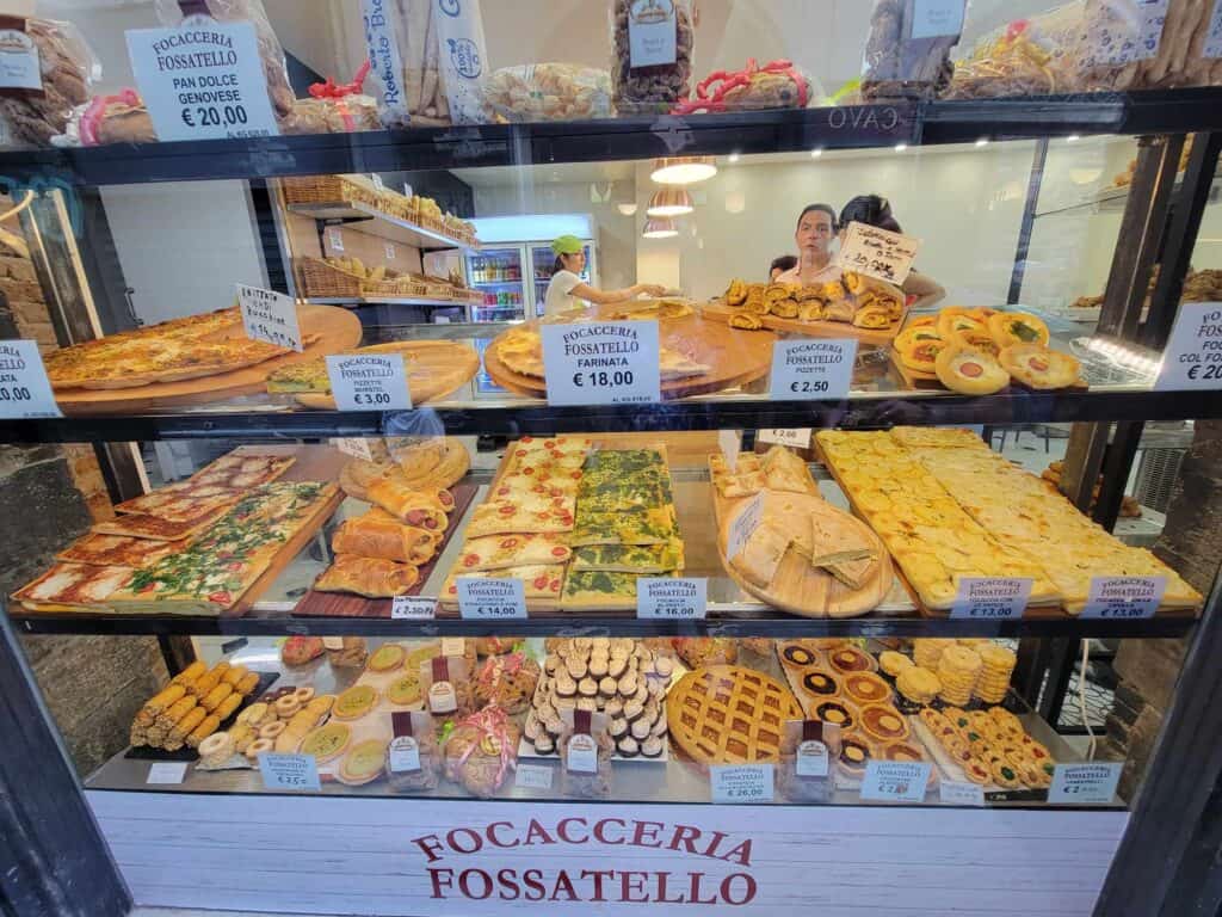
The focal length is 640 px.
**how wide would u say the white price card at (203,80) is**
About 0.234 m

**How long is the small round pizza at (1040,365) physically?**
About 0.122 m

